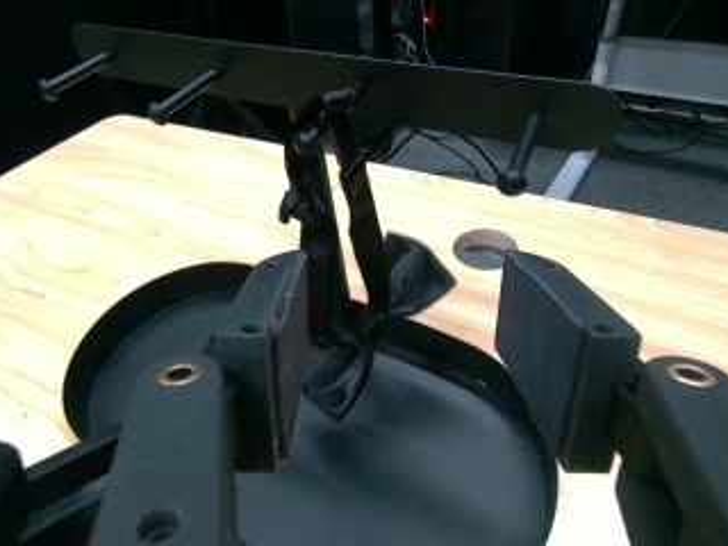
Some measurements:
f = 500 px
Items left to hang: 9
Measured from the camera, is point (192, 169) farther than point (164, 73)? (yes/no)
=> yes
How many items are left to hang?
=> 9 items
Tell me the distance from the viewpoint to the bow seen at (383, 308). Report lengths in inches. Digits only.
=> 9.9
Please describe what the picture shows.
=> A robot gripper is positioned in front of a black stand with pegs and a tray-like base on a light wooden table, with a black bow tie hanging from the stand.
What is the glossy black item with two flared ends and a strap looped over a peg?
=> A black bow tie.
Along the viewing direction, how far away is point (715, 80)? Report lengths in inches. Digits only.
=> 49.5
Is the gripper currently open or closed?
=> The gripper is open.
